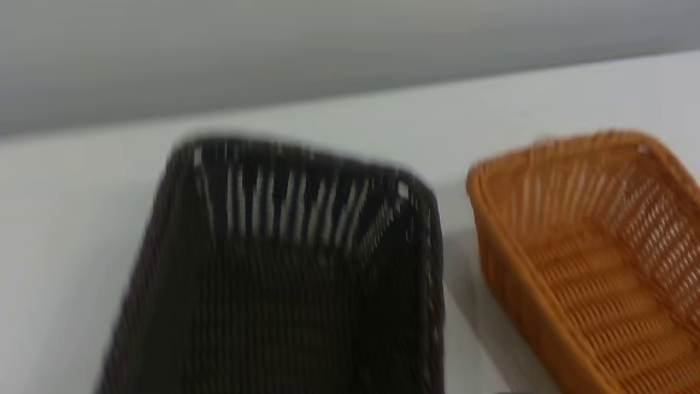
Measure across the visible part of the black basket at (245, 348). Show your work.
Actual span ≈ 20.6 cm
Endpoints: (112, 340), (441, 361)
Apparent span = √((441 − 112)² + (361 − 340)²) = 330 px
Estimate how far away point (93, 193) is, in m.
0.65
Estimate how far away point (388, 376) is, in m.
0.52
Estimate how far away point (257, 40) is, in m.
0.76
